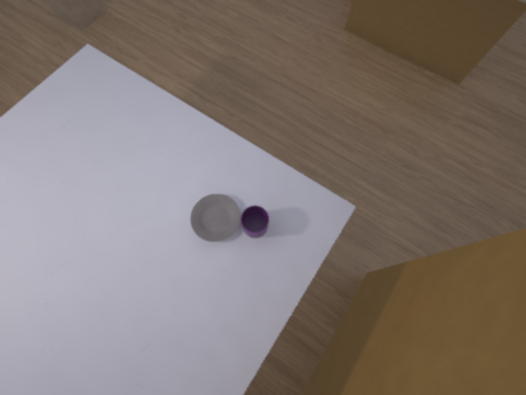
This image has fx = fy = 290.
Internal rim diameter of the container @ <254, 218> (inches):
3.0
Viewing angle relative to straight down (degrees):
20
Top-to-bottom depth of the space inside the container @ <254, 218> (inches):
2.9
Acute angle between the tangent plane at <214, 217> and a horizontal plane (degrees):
0
